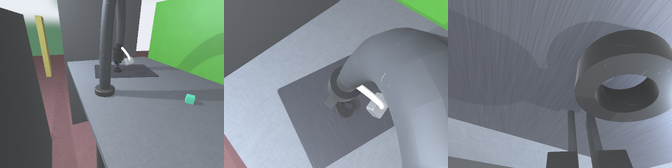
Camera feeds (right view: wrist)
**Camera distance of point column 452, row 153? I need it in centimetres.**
33

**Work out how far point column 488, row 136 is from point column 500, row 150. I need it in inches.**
2

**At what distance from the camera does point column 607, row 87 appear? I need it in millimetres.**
104

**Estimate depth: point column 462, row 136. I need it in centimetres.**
24

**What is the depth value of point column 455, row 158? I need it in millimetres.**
504

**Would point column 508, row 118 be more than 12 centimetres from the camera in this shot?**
Yep.

